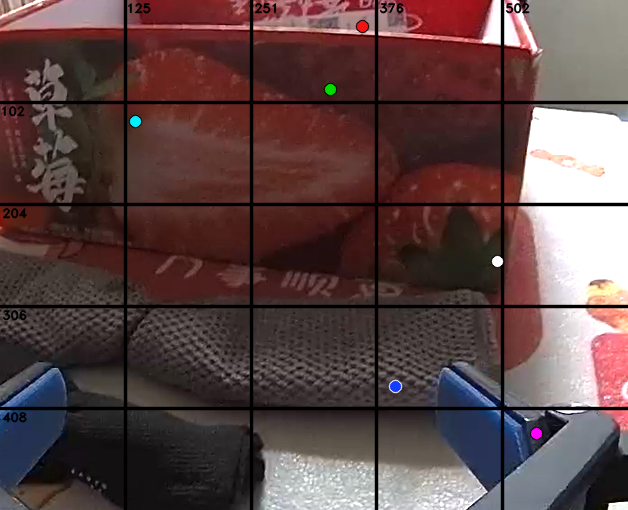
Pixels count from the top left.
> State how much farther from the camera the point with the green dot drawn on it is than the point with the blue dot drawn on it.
44 millimetres farther.
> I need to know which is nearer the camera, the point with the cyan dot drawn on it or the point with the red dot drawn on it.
The point with the cyan dot drawn on it, it seems.
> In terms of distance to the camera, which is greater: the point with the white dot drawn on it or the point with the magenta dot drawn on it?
The point with the white dot drawn on it, it's more distant.
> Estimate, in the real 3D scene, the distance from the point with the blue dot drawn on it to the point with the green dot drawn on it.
It comes to 134 millimetres.
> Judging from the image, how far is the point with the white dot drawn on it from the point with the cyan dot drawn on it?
194 millimetres or so.
